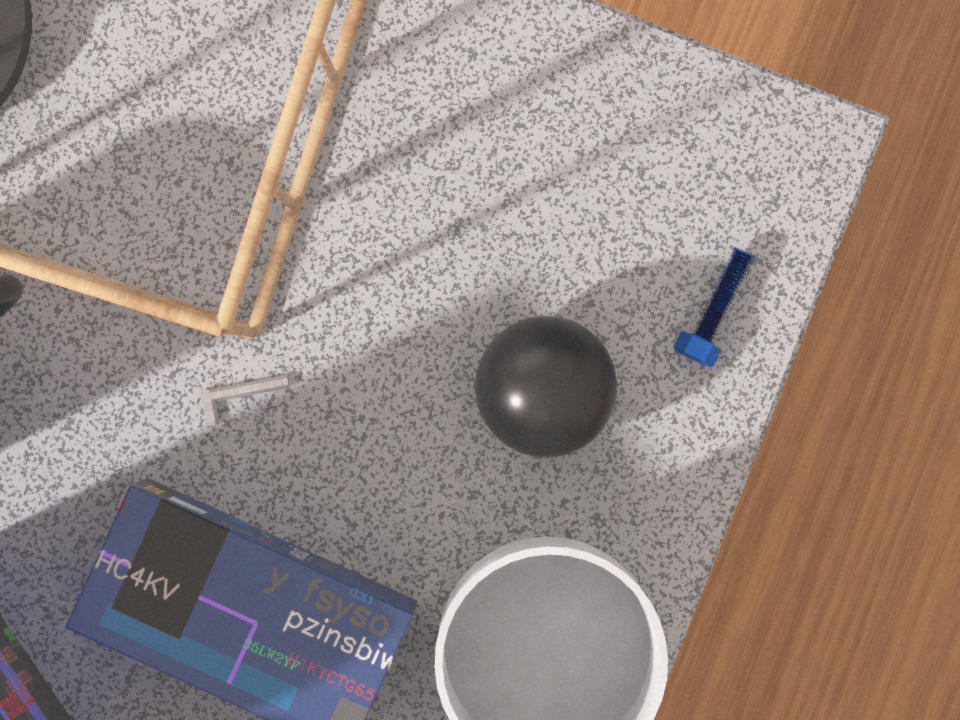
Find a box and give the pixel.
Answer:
(239, 610)

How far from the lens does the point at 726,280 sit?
4.843ft

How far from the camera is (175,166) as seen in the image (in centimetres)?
148.7

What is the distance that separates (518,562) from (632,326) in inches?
4.18

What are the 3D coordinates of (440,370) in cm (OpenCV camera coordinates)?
(-1.6, 0.4, 148.7)

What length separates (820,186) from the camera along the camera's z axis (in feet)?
4.877

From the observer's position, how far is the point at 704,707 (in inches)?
92.27

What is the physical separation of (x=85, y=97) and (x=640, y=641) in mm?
315

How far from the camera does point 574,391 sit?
1432 mm

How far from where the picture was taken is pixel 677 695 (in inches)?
92.27

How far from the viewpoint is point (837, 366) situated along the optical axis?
234.4 centimetres

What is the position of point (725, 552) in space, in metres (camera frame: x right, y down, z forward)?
(0.157, 0.123, 2.344)

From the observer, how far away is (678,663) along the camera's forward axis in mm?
2344

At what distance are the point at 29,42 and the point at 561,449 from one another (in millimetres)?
273

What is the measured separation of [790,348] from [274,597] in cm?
24.0

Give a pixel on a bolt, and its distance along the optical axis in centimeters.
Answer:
(714,313), 147.4 centimeters
